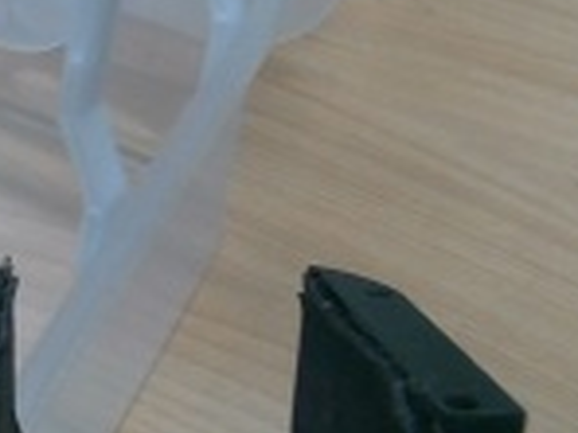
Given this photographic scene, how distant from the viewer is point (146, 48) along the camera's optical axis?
0.324 metres

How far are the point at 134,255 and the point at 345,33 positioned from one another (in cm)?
20.0

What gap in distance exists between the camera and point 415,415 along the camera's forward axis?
78mm

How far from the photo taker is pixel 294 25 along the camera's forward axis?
34.0 cm

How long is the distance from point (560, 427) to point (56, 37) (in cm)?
21.4

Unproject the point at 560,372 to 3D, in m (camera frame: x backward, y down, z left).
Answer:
(-0.268, 0.046, -0.076)

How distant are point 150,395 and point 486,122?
6.12 inches

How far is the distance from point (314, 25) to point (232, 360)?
14.6cm

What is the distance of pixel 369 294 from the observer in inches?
3.88

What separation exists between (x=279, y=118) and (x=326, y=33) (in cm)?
4.7

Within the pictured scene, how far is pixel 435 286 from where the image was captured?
279mm

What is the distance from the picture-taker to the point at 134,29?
330 millimetres

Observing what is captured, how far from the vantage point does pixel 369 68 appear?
0.330 m

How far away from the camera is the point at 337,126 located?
0.312 metres

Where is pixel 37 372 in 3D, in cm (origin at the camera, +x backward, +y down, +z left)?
(-13.0, 2.5, 4.0)

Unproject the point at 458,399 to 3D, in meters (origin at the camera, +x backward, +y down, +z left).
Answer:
(-0.077, 0.016, -0.014)

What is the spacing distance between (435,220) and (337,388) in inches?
8.13

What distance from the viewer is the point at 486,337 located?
0.271 m
